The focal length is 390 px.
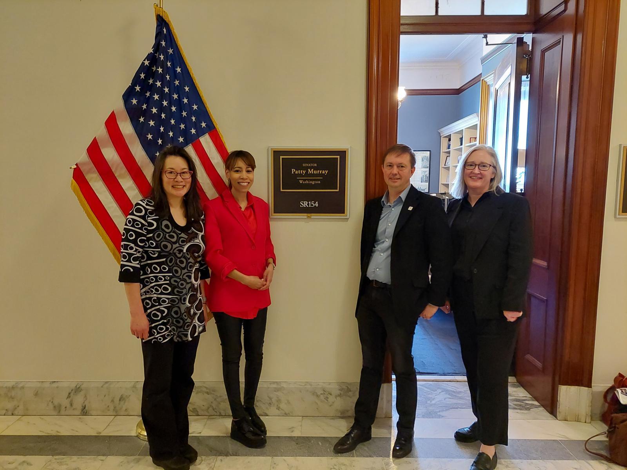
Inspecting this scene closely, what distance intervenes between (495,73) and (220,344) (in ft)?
10.5

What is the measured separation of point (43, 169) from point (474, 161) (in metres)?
2.51

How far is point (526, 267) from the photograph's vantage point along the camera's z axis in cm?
190

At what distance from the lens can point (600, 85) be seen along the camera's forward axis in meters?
2.26

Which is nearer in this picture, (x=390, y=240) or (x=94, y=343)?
(x=390, y=240)

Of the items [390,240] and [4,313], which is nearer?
[390,240]

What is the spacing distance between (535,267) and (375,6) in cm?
198

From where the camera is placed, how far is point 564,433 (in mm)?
2340

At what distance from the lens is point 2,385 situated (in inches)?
99.3

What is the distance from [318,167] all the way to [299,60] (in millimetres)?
640

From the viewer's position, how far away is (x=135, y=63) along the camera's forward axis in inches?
92.4

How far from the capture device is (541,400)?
2.64 metres

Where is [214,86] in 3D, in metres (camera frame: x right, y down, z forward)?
(-0.59, -0.89, 2.35)

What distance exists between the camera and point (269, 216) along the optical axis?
7.89 ft

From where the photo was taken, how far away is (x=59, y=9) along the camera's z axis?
2.32 m

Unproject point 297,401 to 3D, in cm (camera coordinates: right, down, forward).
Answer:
(-10, 106, 251)

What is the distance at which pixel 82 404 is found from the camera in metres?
2.53

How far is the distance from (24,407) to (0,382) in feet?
0.74

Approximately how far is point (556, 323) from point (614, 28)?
1.76m

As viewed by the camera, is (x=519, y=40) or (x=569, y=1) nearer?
(x=569, y=1)

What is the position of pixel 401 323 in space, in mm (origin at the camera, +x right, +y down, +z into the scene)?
(459, 465, 2062)
